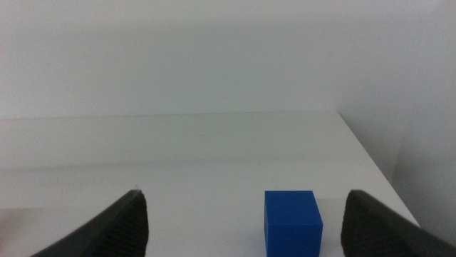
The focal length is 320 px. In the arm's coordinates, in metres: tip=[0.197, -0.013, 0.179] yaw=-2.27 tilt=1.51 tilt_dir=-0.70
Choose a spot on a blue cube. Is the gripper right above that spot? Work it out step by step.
Blue cube: at (292, 221)
Spot straight below the gripper: below the picture
Error right in the picture ≈ 0.049 m
Error up in the picture ≈ 0.144 m
Picture right, in the arm's axes = (cos(yaw), sin(yaw)) = (cos(-2.27), sin(-2.27)) = (-0.644, -0.765)
Picture up, in the arm's axes = (-sin(yaw), cos(yaw)) = (0.765, -0.644)
Move = error right · picture right + error up · picture up = 0.049 · (-0.644, -0.765) + 0.144 · (0.765, -0.644) = (0.079, -0.130) m
New position = tip + move = (0.197, -0.013) + (0.079, -0.130) = (0.276, -0.143) m
Distance to move = √(0.079² + (-0.130)²) = 0.152 m
Lined up (within 0.02 m)? 0.152 ≥ 0.02, so no
